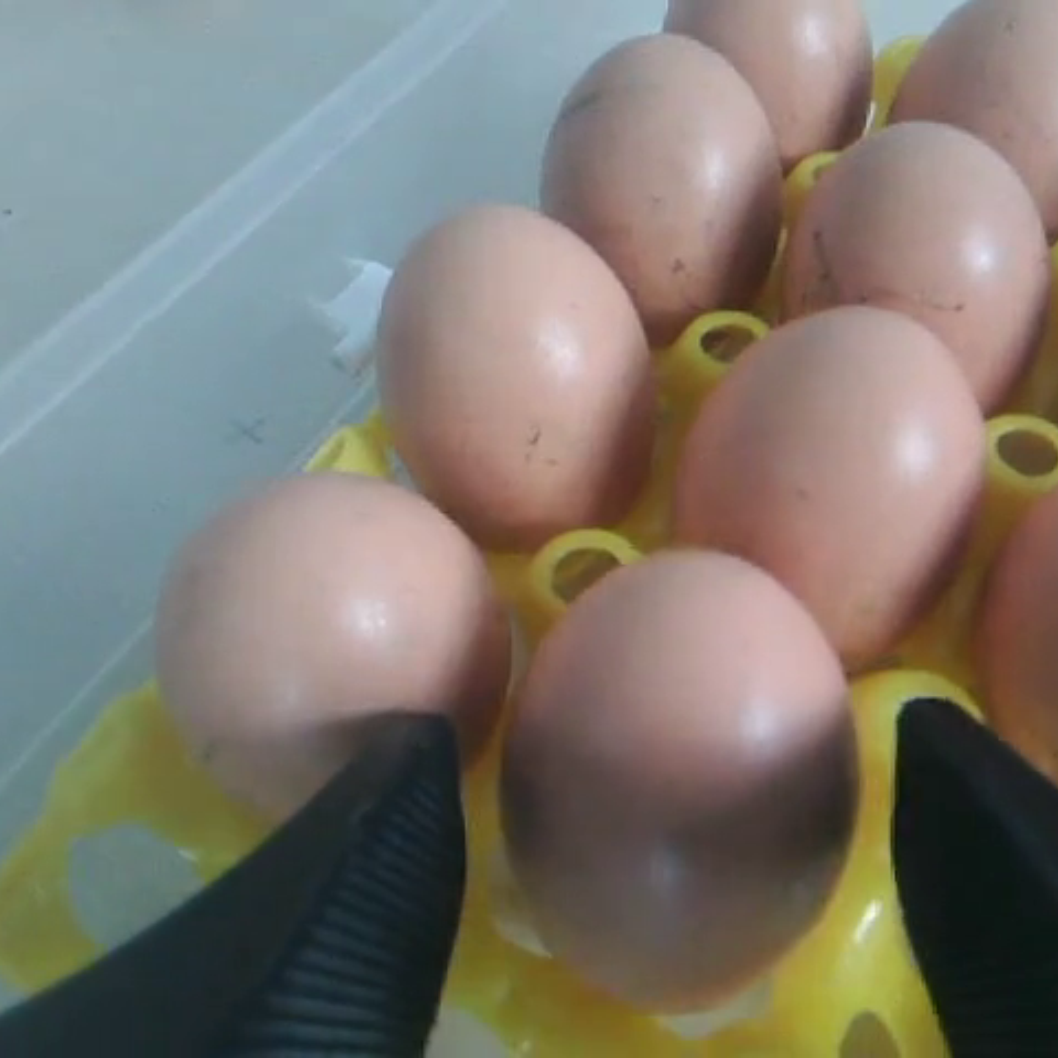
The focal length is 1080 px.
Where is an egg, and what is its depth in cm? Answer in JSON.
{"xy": [679, 754], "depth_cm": 10.3}
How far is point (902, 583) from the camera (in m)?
0.134
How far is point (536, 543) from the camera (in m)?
0.156
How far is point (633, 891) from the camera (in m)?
0.103
